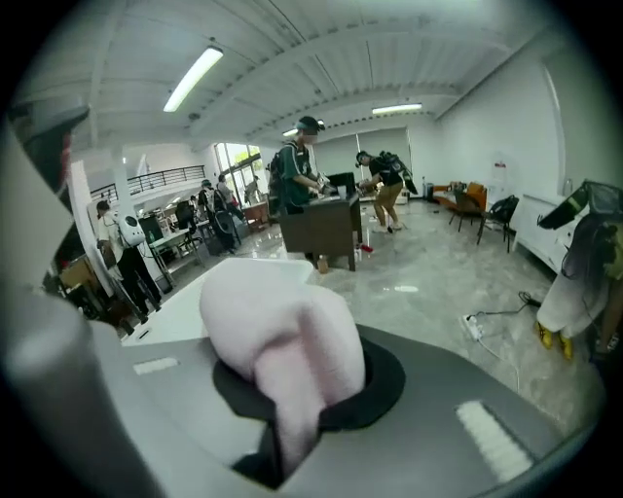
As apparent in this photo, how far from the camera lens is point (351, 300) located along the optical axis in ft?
3.72

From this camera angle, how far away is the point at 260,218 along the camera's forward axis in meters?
4.03

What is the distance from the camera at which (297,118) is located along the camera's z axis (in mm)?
2998

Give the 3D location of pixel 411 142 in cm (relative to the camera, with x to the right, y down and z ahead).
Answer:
(302.6, -325.9, 352.2)

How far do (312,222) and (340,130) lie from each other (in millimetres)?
4746

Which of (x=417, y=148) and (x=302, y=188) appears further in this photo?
(x=417, y=148)

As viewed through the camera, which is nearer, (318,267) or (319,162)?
(318,267)

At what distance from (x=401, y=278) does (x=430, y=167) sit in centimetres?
459.9

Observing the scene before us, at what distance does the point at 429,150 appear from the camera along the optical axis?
3.35 meters

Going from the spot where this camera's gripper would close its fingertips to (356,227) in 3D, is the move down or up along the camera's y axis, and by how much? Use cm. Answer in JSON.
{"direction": "up", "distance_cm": 32.0}

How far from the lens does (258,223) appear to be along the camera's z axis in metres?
4.06

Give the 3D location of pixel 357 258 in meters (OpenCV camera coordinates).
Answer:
(0.502, 0.135, 1.658)

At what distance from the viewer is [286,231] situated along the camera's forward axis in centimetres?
161.5

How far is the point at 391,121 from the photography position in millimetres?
3473

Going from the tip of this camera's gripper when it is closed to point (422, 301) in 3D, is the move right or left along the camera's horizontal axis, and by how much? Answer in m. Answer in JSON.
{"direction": "right", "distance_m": 0.829}

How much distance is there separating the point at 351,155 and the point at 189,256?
18.386 feet

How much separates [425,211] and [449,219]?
0.75 m

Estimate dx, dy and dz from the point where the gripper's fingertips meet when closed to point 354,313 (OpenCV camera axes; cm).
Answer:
(30.4, 44.1, 89.8)

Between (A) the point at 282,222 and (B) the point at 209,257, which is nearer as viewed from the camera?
(A) the point at 282,222

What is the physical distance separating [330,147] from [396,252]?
4.88 m

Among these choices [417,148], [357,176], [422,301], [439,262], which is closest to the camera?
[422,301]

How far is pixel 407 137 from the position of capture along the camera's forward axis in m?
3.61

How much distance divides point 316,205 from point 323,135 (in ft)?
15.70

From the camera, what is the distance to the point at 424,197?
3.92 meters

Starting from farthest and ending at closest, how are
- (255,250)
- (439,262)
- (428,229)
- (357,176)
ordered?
(357,176) > (255,250) > (428,229) > (439,262)

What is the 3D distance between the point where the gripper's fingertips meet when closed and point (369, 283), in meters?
1.30

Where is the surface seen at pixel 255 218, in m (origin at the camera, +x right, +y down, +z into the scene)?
(-1.651, -0.793, 3.920)
